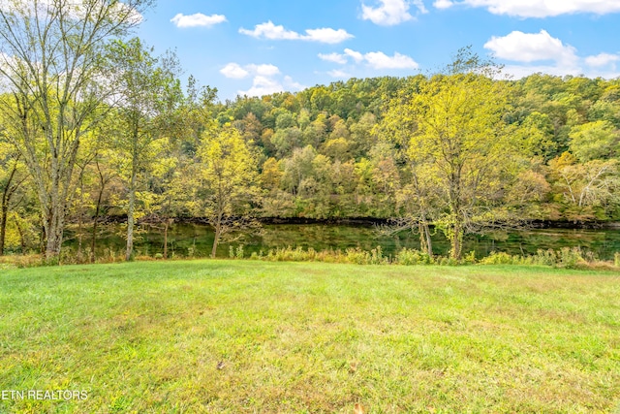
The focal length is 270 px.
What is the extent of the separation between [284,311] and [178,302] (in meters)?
2.08

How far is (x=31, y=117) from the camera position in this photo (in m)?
13.6

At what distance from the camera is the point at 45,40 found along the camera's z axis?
11.5m

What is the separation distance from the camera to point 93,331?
3814mm

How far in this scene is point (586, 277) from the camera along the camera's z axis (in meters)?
9.13

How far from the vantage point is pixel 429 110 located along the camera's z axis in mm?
14445

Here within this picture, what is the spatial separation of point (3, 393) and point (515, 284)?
993 cm

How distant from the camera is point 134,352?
331 cm

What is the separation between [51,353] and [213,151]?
15558mm

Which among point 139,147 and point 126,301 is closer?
point 126,301

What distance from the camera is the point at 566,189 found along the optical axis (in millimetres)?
38031

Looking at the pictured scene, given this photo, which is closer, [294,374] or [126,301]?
[294,374]

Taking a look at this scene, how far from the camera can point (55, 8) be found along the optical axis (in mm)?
11273

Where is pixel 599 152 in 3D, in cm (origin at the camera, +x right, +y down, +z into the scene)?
(4176, -783, 3934)

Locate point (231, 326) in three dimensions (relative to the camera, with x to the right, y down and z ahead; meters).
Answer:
(-1.20, 1.81, 4.14)

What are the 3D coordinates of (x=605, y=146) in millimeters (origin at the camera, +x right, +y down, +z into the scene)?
(42092, -8542, 38750)

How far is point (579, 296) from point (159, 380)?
28.5ft

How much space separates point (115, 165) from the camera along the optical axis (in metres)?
15.1

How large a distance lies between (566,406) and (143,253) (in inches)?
968

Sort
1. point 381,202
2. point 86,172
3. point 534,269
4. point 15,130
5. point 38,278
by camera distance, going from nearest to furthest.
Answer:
point 38,278, point 534,269, point 15,130, point 86,172, point 381,202

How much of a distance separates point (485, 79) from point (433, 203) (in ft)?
25.0

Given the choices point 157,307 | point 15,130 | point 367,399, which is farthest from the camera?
point 15,130

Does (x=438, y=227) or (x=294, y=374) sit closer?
(x=294, y=374)
